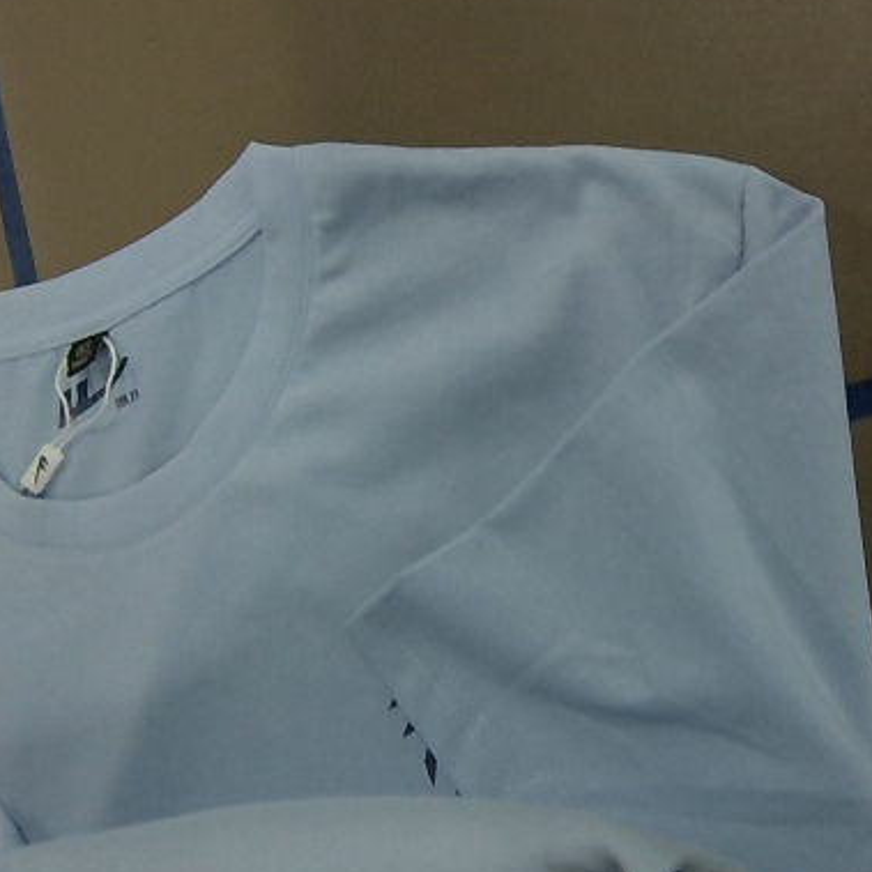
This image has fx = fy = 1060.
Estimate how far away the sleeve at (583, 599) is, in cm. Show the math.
Physical size ≈ 15.5 cm
Edges: (356, 644), (861, 544)
Size in the image = √((861 − 356)² + (644 − 544)²) = 515 px
Distance = focal length × physical size ÷ size in the image = 1060 × 15.5 ÷ 515 = 31.9 cm
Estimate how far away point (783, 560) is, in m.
0.294
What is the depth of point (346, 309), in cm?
34.0
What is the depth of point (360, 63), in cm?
34.7
